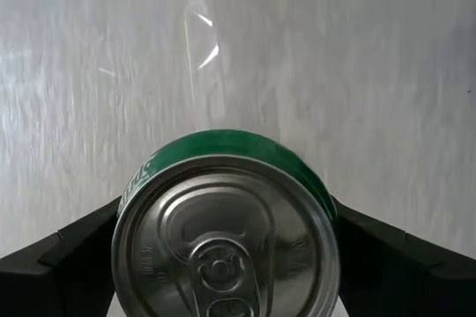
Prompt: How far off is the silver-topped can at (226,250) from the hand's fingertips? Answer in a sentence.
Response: The silver-topped can is 3.7 centimeters away.

